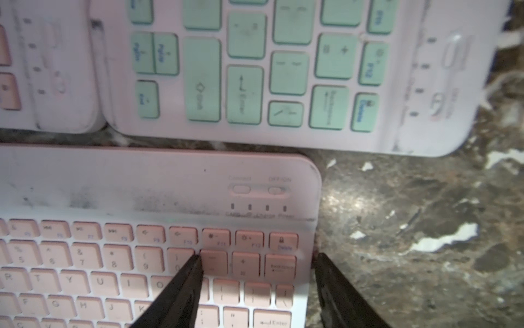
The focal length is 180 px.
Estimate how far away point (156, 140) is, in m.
0.084
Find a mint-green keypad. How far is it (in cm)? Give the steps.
Position in the image: (337, 46)
Edge pixels: (317, 54), (354, 57)
Span in pixels = √((354 − 317)² + (57 − 54)²) = 37 px
Real span ≈ 1.4 cm
Depth = focal length × real span ÷ span in pixels = 180 × 1.4 ÷ 37 = 6.8 cm
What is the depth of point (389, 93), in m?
0.071
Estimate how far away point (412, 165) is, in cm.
8.2
